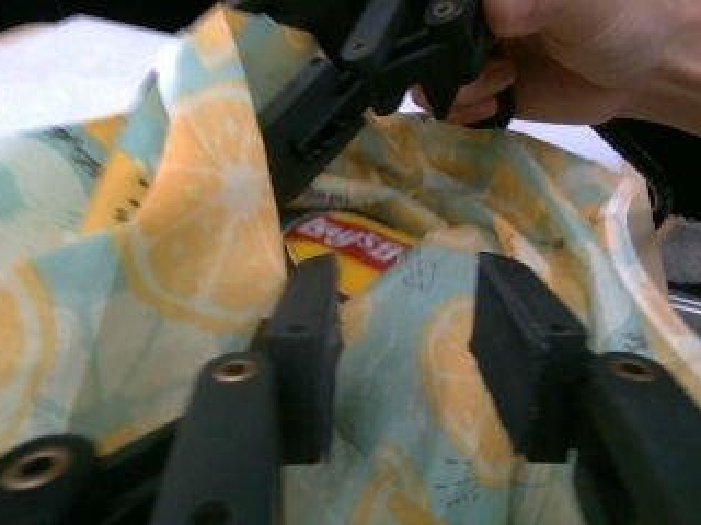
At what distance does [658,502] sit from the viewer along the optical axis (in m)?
0.049

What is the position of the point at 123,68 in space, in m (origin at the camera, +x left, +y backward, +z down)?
(0.188, -0.396, -0.161)

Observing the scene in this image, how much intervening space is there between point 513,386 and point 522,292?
1.7 cm

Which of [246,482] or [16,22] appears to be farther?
[16,22]

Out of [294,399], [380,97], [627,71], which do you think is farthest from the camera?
[627,71]

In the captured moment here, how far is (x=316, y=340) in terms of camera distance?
0.245ft

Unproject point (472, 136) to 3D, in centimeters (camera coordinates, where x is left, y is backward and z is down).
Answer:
(-6.0, -23.4, -6.2)

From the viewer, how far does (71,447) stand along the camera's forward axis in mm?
62

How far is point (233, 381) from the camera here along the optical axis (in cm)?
6.7

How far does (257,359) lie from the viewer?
7.1 cm

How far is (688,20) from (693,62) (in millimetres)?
17

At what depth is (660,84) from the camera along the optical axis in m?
0.199

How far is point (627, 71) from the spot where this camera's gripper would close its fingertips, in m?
0.152

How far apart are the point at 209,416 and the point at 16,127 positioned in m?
0.345

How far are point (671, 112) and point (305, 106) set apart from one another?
7.41 inches

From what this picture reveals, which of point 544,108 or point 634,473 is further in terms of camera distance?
point 544,108

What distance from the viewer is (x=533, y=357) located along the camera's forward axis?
73 millimetres

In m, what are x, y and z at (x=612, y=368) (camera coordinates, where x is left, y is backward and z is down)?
(-0.038, -0.068, 0.016)

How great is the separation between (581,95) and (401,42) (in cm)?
12.5

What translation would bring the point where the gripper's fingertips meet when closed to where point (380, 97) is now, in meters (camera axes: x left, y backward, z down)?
(0.004, -0.016, -0.053)

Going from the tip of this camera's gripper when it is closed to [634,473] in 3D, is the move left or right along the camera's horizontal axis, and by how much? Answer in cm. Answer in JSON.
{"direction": "right", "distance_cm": 2.1}

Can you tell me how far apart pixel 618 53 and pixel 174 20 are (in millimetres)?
1342

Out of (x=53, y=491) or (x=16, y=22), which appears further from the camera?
(x=16, y=22)

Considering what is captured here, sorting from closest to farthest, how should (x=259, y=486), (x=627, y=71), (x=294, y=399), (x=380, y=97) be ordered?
(x=259, y=486) → (x=294, y=399) → (x=380, y=97) → (x=627, y=71)

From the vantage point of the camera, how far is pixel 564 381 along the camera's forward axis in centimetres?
7.3

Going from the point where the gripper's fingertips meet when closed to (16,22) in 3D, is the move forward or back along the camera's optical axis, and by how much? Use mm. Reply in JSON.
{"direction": "forward", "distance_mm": 1030}

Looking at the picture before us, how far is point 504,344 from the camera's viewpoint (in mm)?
84
